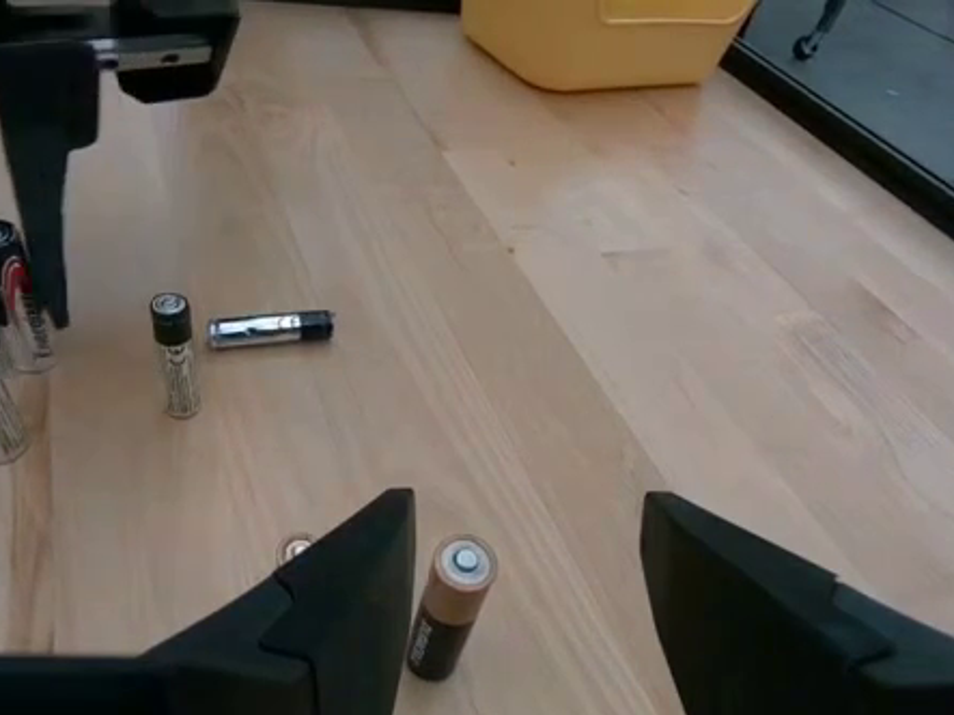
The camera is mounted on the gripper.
The horizontal and vertical correction to target the copper-topped battery at [446, 608] is 0.6in left and 1.6in down.
Depth-wise, along the approach, the copper-topped battery at [446, 608] lies in front of the fingers by 1.2in.
